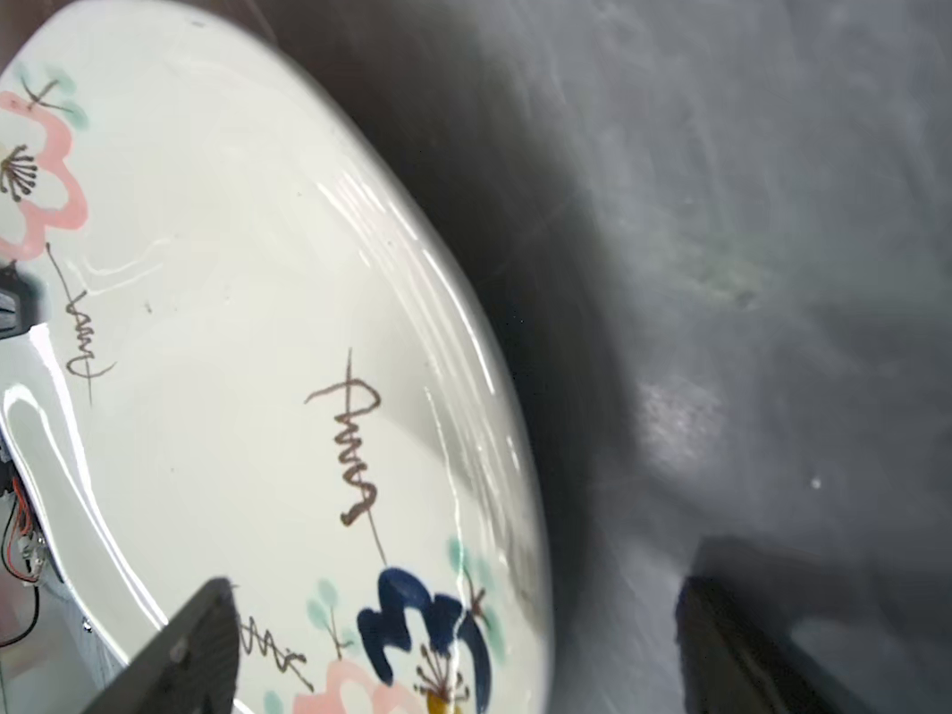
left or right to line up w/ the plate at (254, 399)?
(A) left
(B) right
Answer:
A
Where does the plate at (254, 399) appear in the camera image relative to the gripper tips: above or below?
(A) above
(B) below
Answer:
A
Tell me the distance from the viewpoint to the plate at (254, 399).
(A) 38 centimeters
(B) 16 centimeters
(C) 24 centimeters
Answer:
B
